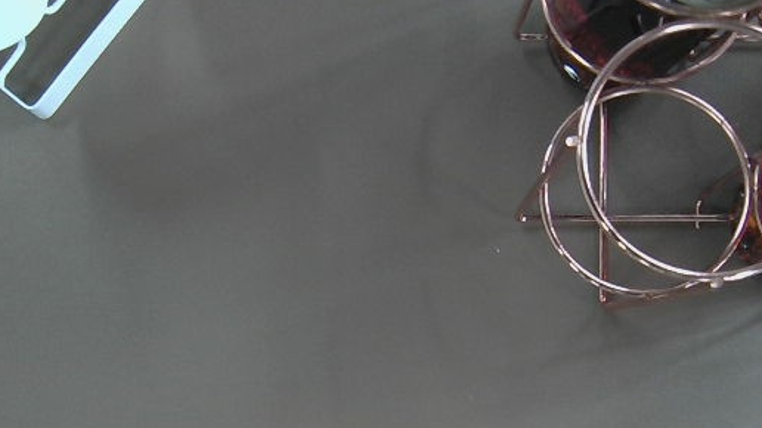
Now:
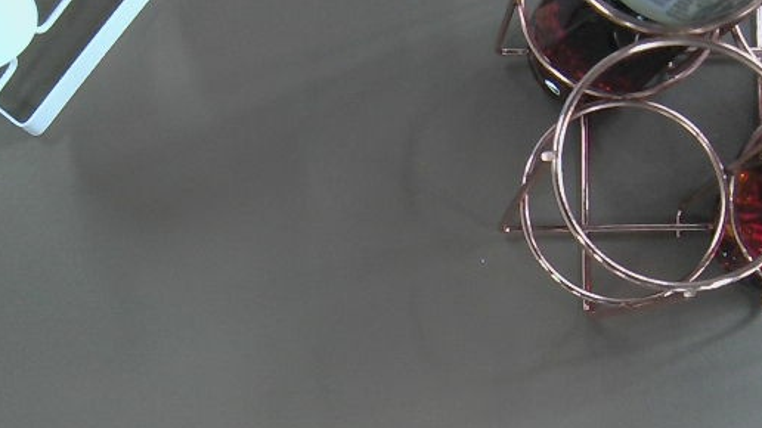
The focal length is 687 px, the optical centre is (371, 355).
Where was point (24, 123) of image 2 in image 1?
[32, 106]
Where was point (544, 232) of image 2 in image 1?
[561, 221]
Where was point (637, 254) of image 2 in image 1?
[658, 244]
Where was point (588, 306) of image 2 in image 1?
[605, 297]
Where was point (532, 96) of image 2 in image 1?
[550, 83]
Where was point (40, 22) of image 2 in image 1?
[50, 3]
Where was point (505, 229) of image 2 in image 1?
[522, 218]
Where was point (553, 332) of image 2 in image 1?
[569, 324]
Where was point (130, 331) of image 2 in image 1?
[139, 318]
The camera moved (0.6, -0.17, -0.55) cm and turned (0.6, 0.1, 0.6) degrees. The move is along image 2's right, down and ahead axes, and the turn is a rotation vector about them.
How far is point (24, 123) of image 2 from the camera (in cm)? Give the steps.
Match in image 1: (32, 106)
Lens distortion: small
Corrected for the turn = (32, 106) rotated by (-0.6, -0.1, -0.6) degrees = (29, 117)
Parallax in y = 117 − 123 = -6 px, too small to triangulate
Depth by eye ≈ 35.2 cm
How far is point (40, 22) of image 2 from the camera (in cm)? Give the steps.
Match in image 1: (50, 3)
Lens distortion: small
Corrected for the turn = (50, 3) rotated by (-0.6, -0.1, -0.6) degrees = (47, 15)
Parallax in x = 47 − 40 = 7 px, too small to triangulate
Depth by eye ≈ 35.2 cm
